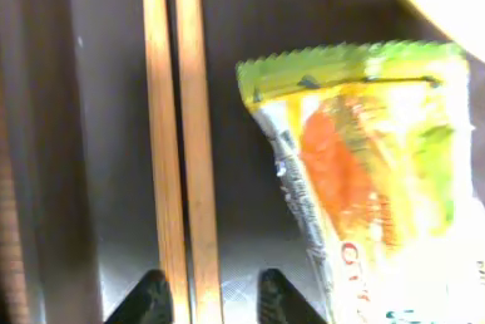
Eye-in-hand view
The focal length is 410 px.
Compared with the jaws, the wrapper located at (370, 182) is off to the right.
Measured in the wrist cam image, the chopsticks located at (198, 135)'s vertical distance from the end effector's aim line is 2.6 centimeters up.
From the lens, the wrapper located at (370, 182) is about 10.4 centimeters away.
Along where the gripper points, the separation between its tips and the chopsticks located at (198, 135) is 3.1 centimeters.
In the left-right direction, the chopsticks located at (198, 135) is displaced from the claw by 0.2 centimeters left.
